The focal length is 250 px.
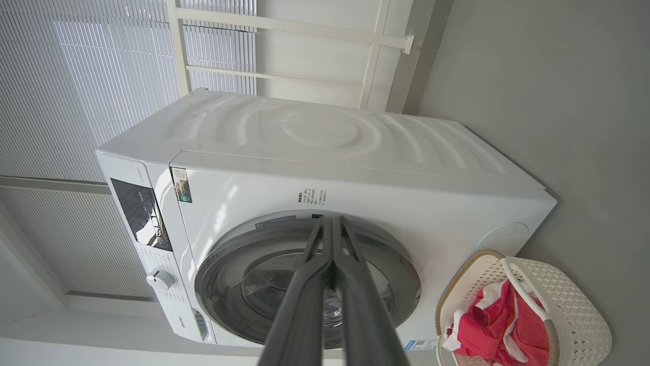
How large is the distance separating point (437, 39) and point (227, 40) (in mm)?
960

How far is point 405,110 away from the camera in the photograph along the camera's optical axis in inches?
46.03

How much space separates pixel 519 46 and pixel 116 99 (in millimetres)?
1849

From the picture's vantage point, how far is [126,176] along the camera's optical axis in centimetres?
41.0

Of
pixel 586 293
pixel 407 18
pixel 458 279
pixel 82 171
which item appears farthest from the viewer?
pixel 82 171

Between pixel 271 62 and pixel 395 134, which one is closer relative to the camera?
pixel 395 134

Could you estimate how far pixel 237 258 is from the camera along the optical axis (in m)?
0.483

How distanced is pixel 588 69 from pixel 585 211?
26.3 centimetres

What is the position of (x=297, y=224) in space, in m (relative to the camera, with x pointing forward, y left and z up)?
(0.428, 0.049, -0.035)

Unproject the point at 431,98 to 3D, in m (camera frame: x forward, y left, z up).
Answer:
(1.053, -0.450, 0.449)

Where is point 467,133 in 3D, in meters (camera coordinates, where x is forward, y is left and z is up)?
(0.721, -0.415, 0.204)

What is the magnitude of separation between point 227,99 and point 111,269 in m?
2.261

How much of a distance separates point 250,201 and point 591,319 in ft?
1.884

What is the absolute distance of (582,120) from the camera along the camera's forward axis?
1.447ft

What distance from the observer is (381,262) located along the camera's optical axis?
0.477 metres

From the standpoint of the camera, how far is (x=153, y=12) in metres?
1.141

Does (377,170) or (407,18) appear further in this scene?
(407,18)

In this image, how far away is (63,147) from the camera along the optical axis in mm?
1490

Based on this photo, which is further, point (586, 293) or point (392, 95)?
point (392, 95)

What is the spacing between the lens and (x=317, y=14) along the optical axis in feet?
3.651

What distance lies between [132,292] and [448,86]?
287.8 centimetres

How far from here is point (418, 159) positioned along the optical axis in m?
0.517

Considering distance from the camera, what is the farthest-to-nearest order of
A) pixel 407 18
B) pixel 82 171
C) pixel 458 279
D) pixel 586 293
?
pixel 82 171, pixel 407 18, pixel 458 279, pixel 586 293
